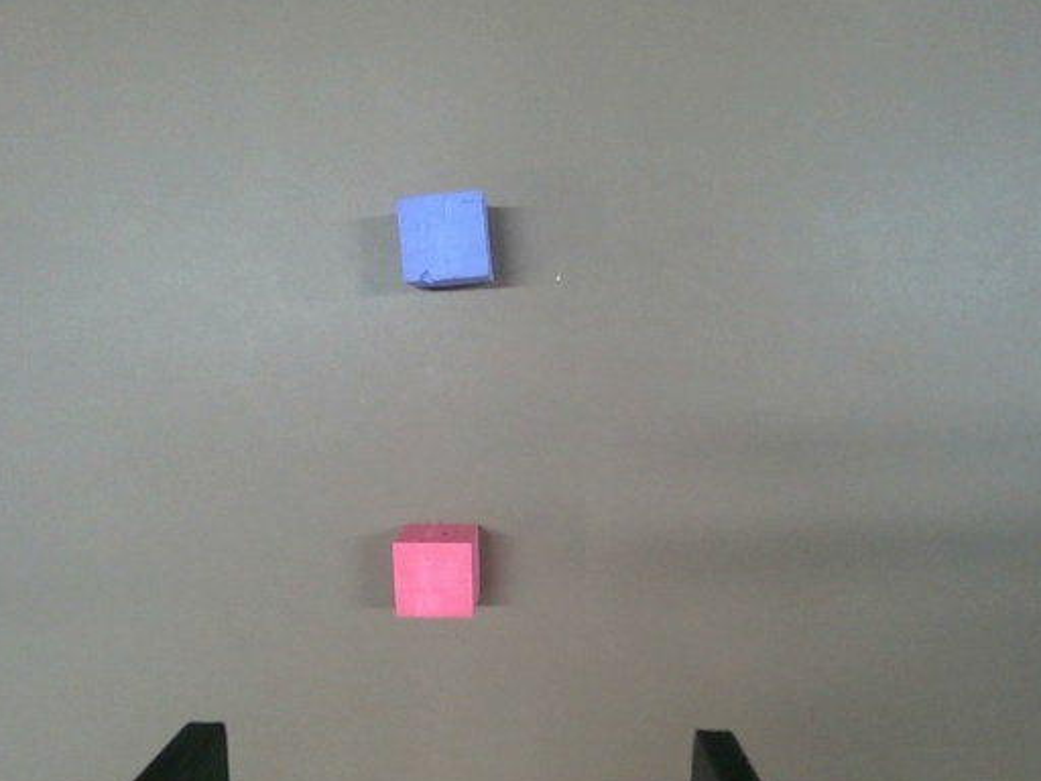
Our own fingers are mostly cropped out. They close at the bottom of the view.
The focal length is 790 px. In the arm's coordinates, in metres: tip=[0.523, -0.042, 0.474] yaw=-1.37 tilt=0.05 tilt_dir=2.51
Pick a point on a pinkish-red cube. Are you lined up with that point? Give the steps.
Pinkish-red cube: pixel (438, 574)
Going straight down, the gripper lands at: (520, 481)
Offset right in the image ≈ -0.062 m
Offset up in the image ≈ -0.064 m
Image right, in the arm's axes = (cos(yaw), sin(yaw)) = (cos(-1.37), sin(-1.37)) = (0.199, -0.980)
Image up, in the arm's axes = (-sin(yaw), cos(yaw)) = (0.980, 0.199)
Move = offset right × image right + offset up × image up = -0.062 × (0.199, -0.980) + (-0.064) × (0.980, 0.199) = (-0.075, 0.048) m
Target = tip + move = (0.523, -0.042) + (-0.075, 0.048) = (0.448, 0.006) m
Distance to move = √((-0.075)² + 0.048²) = 0.089 m
Lined up (within 0.02 m)? 0.089 ≥ 0.02, so no
